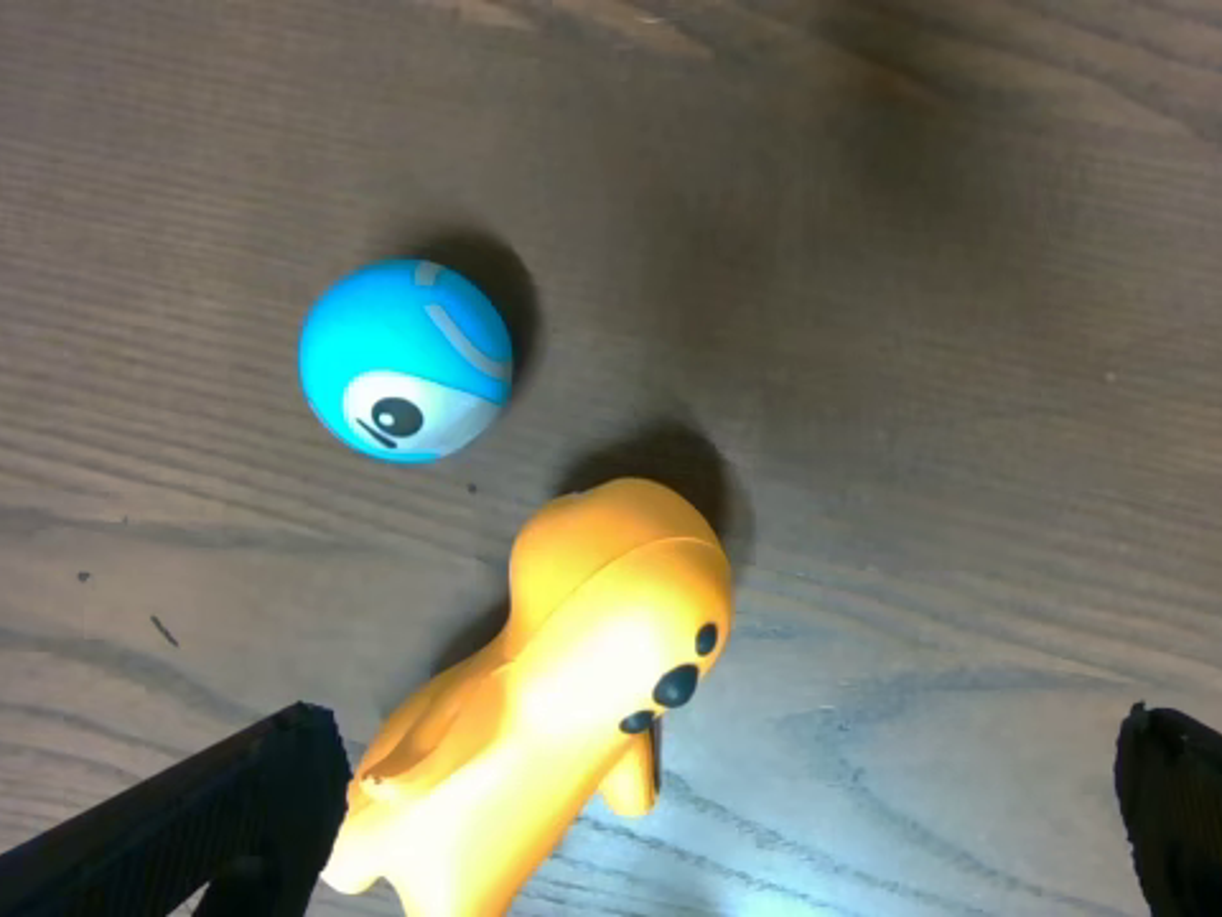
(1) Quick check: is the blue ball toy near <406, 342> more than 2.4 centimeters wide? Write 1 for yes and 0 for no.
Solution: 1
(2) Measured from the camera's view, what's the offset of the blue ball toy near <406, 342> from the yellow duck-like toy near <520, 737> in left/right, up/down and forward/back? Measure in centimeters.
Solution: 3.2 centimeters to the left, 10.1 centimeters up, 0.9 centimeters forward
